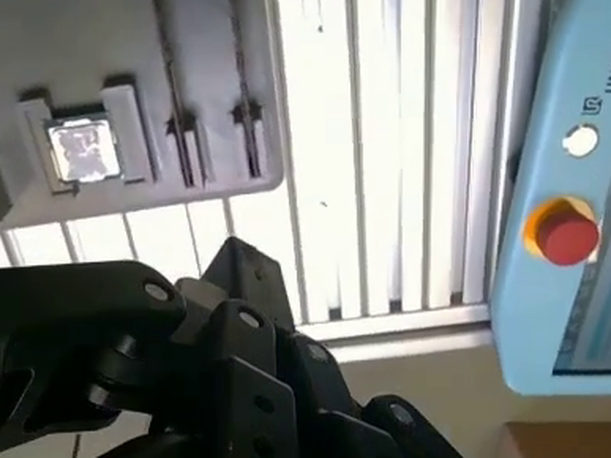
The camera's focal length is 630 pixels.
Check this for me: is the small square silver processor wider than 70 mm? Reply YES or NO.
NO
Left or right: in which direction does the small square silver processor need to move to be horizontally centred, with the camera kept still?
Right
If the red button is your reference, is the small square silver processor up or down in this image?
Up
